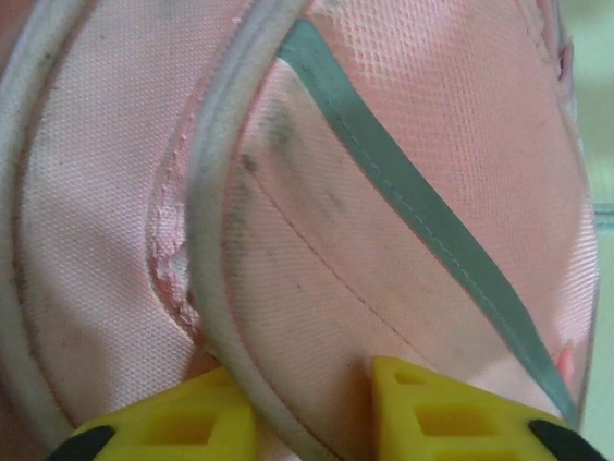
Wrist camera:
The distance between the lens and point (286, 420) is 7.7 cm.
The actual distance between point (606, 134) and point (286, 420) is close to 67.5 cm.
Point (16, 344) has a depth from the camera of 8.3 cm.
